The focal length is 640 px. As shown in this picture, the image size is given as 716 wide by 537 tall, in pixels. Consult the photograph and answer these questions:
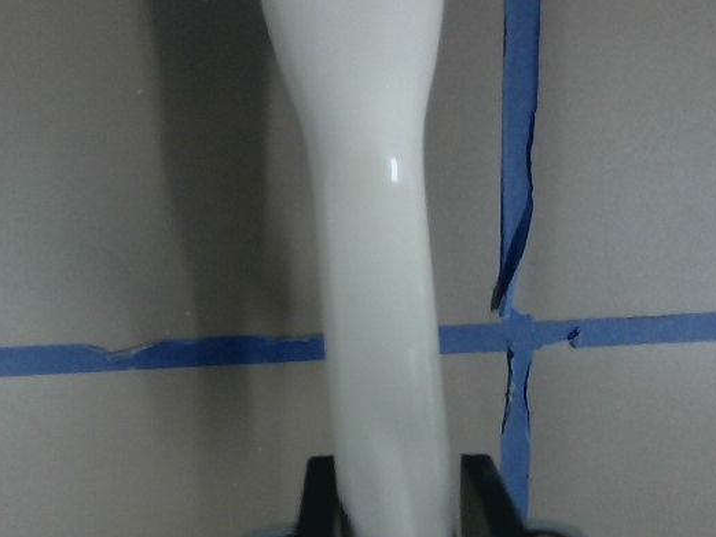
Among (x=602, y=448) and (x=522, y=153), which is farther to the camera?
(x=602, y=448)

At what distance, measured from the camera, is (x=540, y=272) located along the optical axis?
0.196m

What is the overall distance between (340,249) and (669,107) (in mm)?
113

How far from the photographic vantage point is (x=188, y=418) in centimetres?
20.7

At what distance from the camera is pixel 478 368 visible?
20.5cm

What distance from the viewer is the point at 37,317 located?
194 millimetres

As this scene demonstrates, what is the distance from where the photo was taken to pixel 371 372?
0.131 meters

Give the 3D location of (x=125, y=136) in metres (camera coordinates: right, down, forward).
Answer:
(-0.065, -0.037, 0.178)

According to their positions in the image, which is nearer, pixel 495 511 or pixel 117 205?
pixel 495 511

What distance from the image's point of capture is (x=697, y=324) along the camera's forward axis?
204 millimetres

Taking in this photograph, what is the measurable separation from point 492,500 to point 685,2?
0.462ft

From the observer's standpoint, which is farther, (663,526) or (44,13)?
(663,526)

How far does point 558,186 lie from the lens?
18.8 cm

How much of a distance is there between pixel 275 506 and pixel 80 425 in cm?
7.0

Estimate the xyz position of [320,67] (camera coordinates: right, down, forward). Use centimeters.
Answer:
(-0.8, -4.1, 12.9)

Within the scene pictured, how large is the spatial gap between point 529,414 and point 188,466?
114mm

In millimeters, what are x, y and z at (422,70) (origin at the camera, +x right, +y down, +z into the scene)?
(13, -41, 133)

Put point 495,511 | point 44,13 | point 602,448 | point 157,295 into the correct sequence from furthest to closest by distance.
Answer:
point 602,448
point 157,295
point 44,13
point 495,511

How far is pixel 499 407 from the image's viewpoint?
0.689 feet

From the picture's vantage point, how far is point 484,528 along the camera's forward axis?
12.8 centimetres

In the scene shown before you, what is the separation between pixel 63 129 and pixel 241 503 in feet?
0.436

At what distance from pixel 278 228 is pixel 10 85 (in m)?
0.082

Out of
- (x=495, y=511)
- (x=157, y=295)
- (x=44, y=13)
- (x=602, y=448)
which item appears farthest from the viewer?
(x=602, y=448)
